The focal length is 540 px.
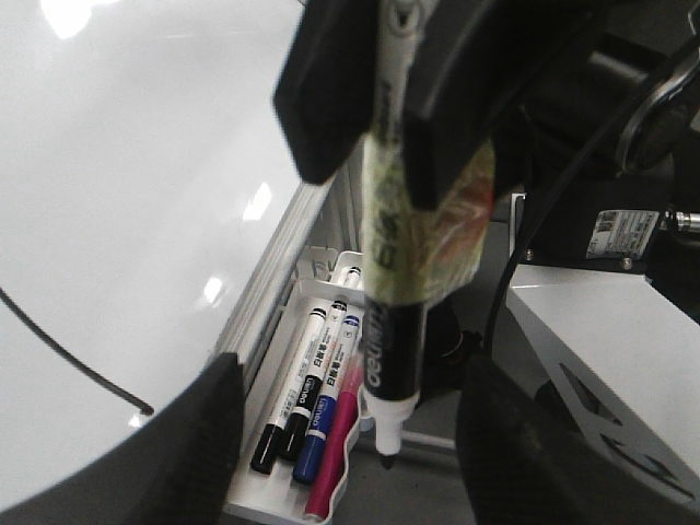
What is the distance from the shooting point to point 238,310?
0.937 feet

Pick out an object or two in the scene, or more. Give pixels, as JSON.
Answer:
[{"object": "white tray", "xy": [275, 481]}]

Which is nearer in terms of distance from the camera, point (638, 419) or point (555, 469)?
point (555, 469)

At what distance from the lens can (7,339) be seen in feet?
0.706

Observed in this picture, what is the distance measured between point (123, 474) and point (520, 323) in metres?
0.392

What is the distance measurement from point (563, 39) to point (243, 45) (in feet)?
0.991

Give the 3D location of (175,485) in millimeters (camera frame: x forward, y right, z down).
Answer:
(72, -23, 33)

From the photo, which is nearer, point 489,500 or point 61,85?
point 489,500

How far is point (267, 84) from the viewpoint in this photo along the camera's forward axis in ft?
1.216

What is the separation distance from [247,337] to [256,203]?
0.278 ft

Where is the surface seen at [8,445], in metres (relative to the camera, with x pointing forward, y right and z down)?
(0.201, -0.127, 0.076)

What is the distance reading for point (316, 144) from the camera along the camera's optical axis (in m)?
0.092

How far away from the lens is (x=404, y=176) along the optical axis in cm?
9.7

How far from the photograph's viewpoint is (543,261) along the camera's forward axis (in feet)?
1.371

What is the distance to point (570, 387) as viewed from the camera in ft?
1.392

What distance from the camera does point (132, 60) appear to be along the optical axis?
31.0 centimetres

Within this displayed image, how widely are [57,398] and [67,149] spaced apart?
118 millimetres
